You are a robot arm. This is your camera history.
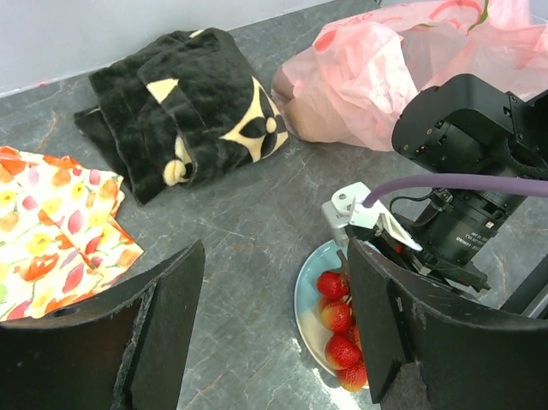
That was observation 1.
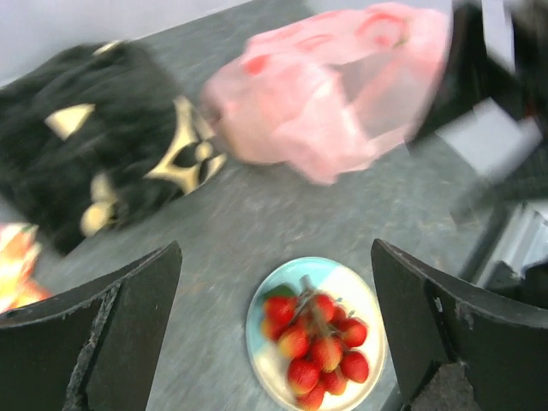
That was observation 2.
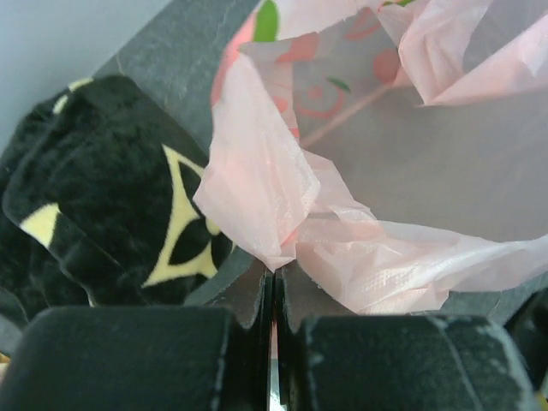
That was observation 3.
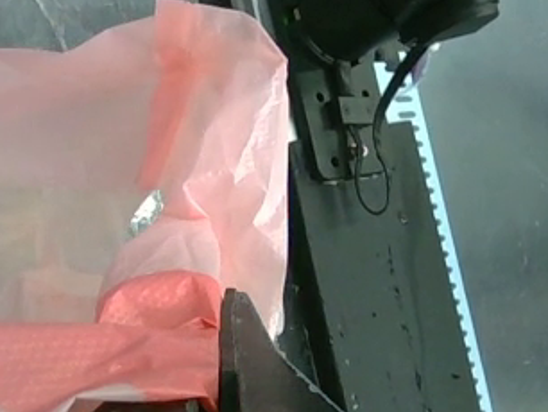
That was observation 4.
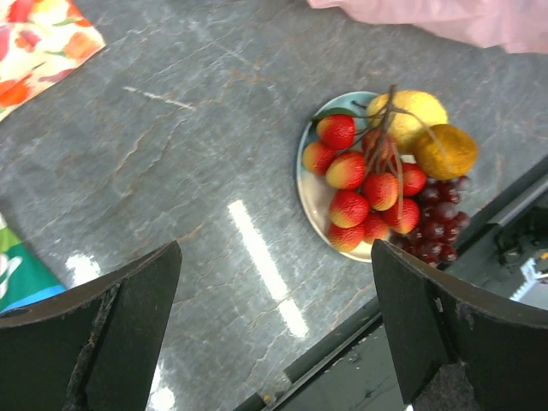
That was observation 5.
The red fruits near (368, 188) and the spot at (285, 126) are 4.6 in apart.
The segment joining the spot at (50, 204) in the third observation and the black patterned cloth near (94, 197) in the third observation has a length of 1.8 in.
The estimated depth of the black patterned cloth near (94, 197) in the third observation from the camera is 12.5 in.
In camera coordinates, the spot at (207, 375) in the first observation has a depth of 15.9 in.
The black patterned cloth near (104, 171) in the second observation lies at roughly 15.8 in from the camera.
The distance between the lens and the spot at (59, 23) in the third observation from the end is 14.3 in.
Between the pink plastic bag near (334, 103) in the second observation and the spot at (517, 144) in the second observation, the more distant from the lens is the spot at (517, 144) in the second observation.
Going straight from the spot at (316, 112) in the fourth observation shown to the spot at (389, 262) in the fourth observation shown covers 4.1 in.
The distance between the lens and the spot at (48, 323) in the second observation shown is 2.5 in.
